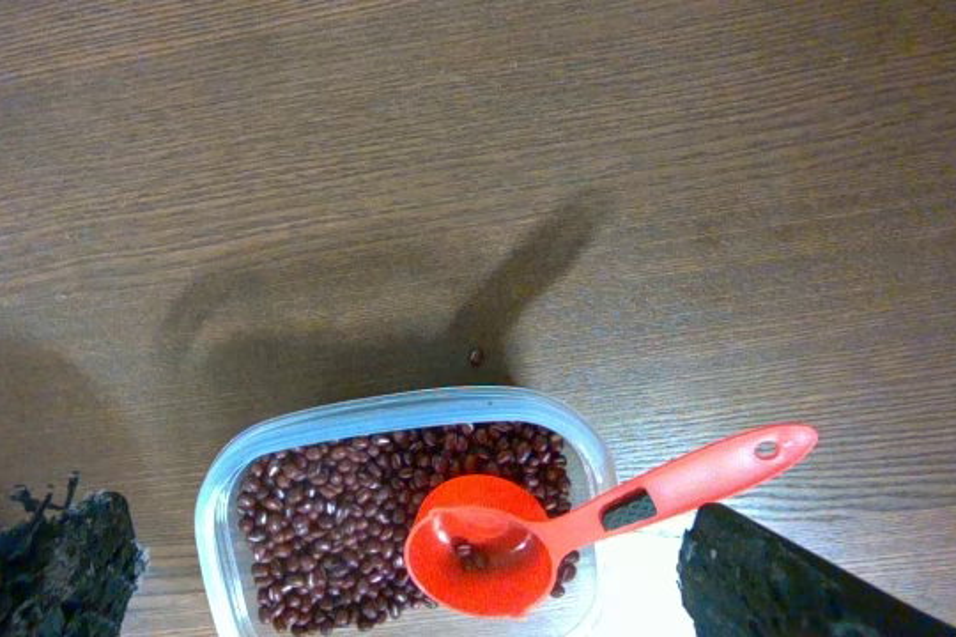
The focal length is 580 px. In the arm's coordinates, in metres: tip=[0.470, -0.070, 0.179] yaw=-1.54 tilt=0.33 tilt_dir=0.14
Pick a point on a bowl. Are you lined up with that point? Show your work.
Bowl: pixel (454, 400)
Where the gripper would land: (432, 350)
Offset right in the image ≈ 0.009 m
Offset up in the image ≈ -0.008 m
Image right, in the arm's axes = (cos(yaw), sin(yaw)) = (cos(-1.54), sin(-1.54)) = (0.031, -1.000)
Image up, in the arm's axes = (-sin(yaw), cos(yaw)) = (1.000, 0.031)
Move = offset right × image right + offset up × image up = 0.009 × (0.031, -1.000) + (-0.008) × (1.000, 0.031) = (-0.008, -0.009) m
Target = tip + move = (0.470, -0.070) + (-0.008, -0.009) = (0.462, -0.079) m
Distance to move = √((-0.008)² + (-0.009)²) = 0.012 m
Lined up (within 0.02 m)? 0.012 < 0.02, so yes
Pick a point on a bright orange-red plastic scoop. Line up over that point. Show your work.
Bright orange-red plastic scoop: pixel (478, 510)
Where the gripper would land: (432, 350)
Offset right in the image ≈ 0.018 m
Offset up in the image ≈ -0.051 m
Image right, in the arm's axes = (cos(yaw), sin(yaw)) = (cos(-1.54), sin(-1.54)) = (0.031, -1.000)
Image up, in the arm's axes = (-sin(yaw), cos(yaw)) = (1.000, 0.031)
Move = offset right × image right + offset up × image up = 0.018 × (0.031, -1.000) + (-0.051) × (1.000, 0.031) = (-0.050, -0.020) m
Target = tip + move = (0.470, -0.070) + (-0.050, -0.020) = (0.420, -0.090) m
Distance to move = √((-0.050)² + (-0.020)²) = 0.054 m
Lined up before moving (within 0.02 m)? 0.054 ≥ 0.02, so no
